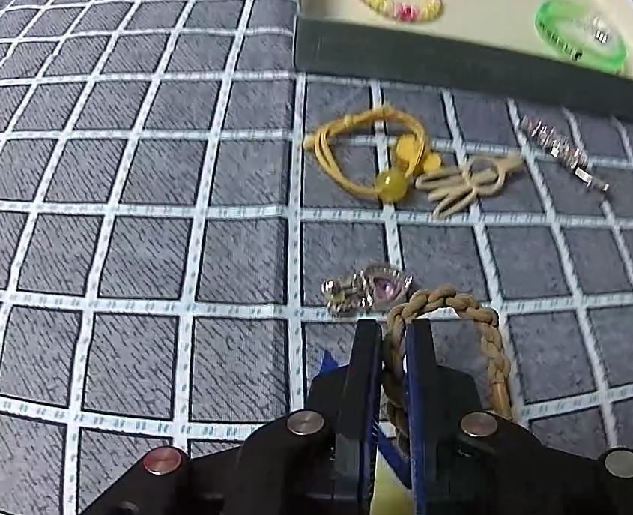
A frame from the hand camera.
Measured from the camera, the spot at pixel x=473, y=29 sits behind the spot at pixel x=133, y=376 by 12 cm.
Measured from the camera, the spot at pixel x=406, y=15 sits behind the spot at pixel x=64, y=382 by 11 cm.
Depth-wise, of the spot at pixel x=315, y=217 and the spot at pixel x=177, y=388, the nearer is the spot at pixel x=177, y=388.
The 3D distance between the spot at pixel x=108, y=178 and the spot at pixel x=406, y=15 comes to 20 cm.
The spot at pixel x=177, y=388 and the spot at pixel x=315, y=217 are 9 cm apart.
distance from the spot at pixel x=473, y=29 to the spot at pixel x=64, y=382 is roughly 31 cm
The distance between the camera and the spot at pixel x=108, y=178 comes out to 19 cm.
